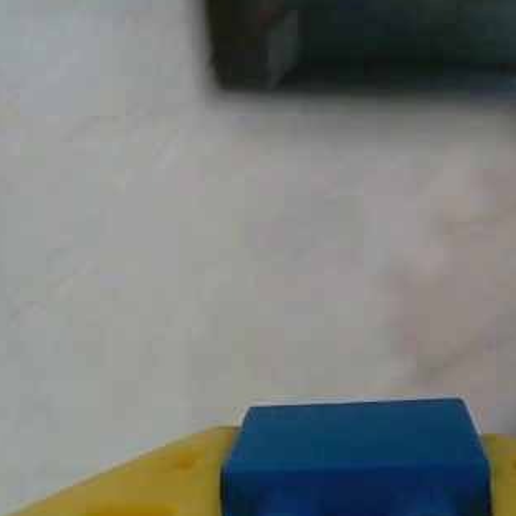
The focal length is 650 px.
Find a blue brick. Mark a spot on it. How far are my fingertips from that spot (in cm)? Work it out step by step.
Where the fingertips would meet: pixel (359, 469), depth ≈ 9.3 cm
Blue brick: pixel (354, 503), depth ≈ 7.0 cm
Forward = object depth − fingertip depth = 7.0 − 9.3 = -2.3 cm
Right of the fingertips ≈ -0.1 cm
Down from the fingertips ≈ -0.5 cm
Distance = √(forward² + right² + down²) = √((-2.3)² + (-0.1)² + (-0.5)²) = 2.4 cm
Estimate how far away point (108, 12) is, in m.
0.154
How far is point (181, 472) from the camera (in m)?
0.077
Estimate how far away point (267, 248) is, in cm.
15.6
